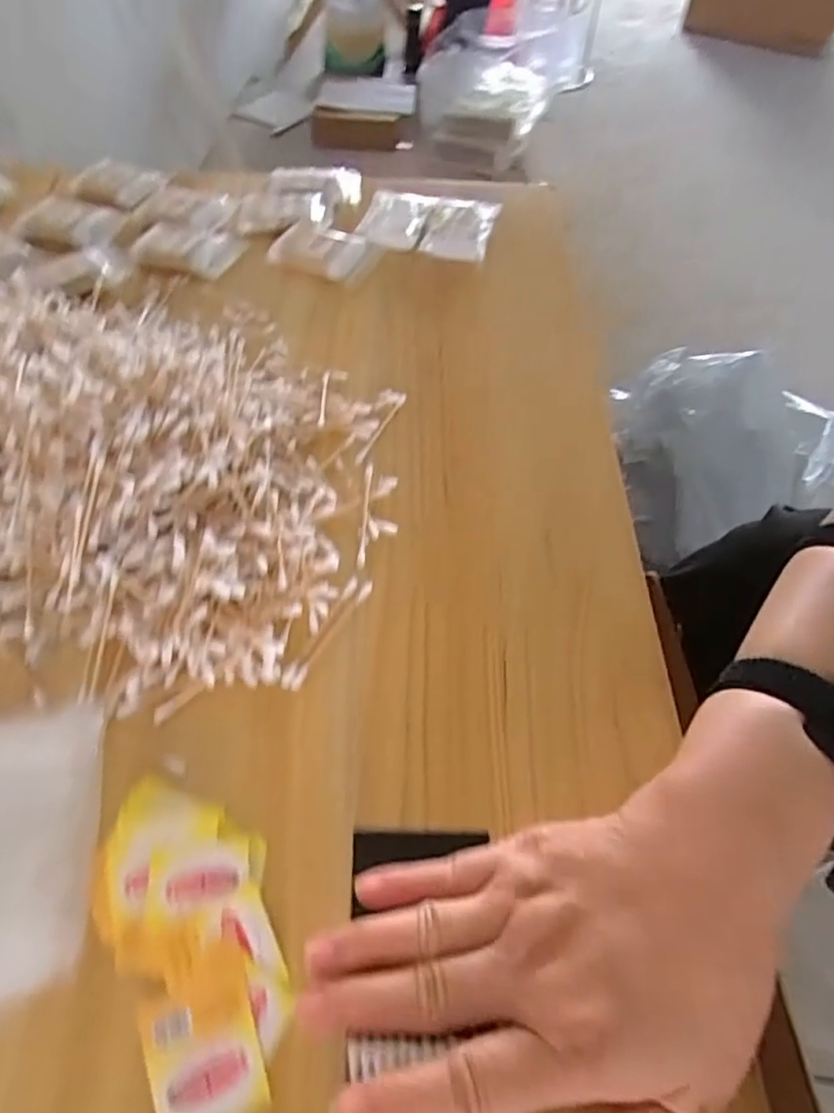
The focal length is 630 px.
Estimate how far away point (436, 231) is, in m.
0.616
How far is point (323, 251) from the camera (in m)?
0.571
